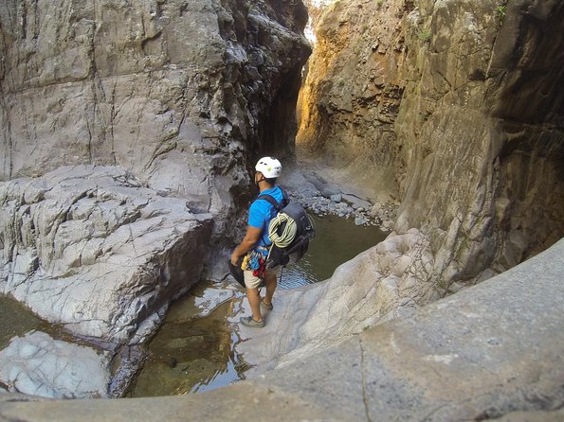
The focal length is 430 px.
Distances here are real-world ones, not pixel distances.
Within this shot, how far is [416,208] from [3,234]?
522 cm

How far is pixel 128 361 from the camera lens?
4.15 m

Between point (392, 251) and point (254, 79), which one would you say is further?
point (254, 79)

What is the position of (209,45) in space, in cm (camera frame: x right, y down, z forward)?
(-108, -247, 648)

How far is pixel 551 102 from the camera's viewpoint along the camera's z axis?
15.8 ft

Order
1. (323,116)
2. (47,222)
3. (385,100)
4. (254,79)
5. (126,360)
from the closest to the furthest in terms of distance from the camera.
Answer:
(126,360) → (47,222) → (254,79) → (385,100) → (323,116)

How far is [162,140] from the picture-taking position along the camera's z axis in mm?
6228

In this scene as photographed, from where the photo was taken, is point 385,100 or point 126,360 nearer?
point 126,360

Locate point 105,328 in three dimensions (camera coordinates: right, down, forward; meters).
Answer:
(-1.77, 1.19, 4.39)

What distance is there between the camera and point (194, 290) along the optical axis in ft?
18.0

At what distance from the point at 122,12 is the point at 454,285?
568 cm

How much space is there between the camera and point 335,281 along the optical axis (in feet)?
17.0

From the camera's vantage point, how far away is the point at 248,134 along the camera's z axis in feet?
26.5

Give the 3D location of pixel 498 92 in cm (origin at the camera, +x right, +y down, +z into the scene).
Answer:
(247, -136, 485)

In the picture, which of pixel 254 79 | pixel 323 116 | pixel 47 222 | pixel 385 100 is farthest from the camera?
pixel 323 116

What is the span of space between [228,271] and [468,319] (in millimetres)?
4559

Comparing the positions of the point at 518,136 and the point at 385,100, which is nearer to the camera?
the point at 518,136

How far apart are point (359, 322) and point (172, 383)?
1.84 m

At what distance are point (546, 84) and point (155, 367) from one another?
5023 mm

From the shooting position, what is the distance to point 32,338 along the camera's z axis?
420 centimetres

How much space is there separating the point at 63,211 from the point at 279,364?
10.1ft

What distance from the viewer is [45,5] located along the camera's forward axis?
5887mm

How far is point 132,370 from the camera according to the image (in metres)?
4.05
